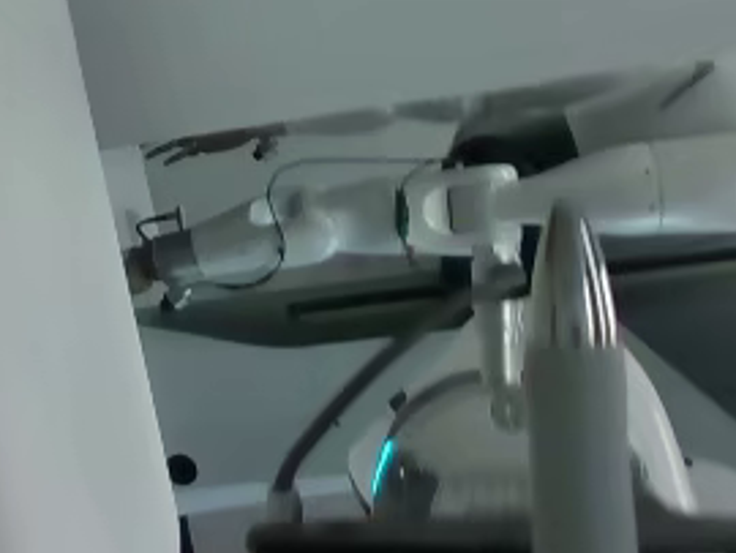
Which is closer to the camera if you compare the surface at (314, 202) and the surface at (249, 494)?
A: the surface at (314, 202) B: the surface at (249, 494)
A

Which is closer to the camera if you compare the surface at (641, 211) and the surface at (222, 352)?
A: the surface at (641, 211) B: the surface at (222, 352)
A

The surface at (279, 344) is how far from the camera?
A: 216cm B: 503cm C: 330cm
A

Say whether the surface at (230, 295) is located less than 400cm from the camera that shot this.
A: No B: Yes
B

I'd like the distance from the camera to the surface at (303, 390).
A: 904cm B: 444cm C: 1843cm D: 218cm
D

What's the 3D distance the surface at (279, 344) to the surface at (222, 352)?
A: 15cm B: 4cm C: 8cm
C

